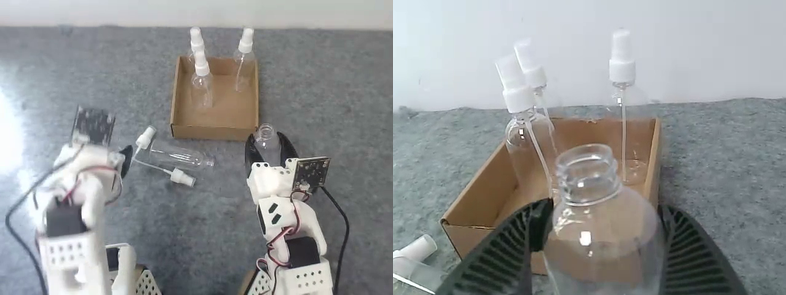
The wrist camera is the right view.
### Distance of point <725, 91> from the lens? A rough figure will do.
About 420 mm

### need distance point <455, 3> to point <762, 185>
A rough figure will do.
About 410 mm

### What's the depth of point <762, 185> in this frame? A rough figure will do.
About 286 mm

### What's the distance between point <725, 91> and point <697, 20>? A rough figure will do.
About 99 mm

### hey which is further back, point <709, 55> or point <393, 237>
Point <709, 55>

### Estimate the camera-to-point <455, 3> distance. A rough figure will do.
About 424 mm

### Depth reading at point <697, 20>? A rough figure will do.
About 378 mm

